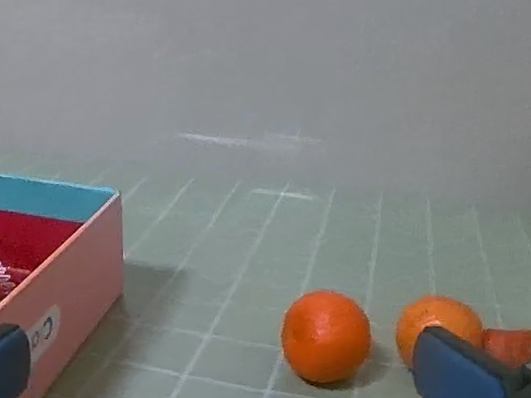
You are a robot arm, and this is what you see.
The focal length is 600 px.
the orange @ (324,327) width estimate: 3.8 cm
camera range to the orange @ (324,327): 23.5 cm
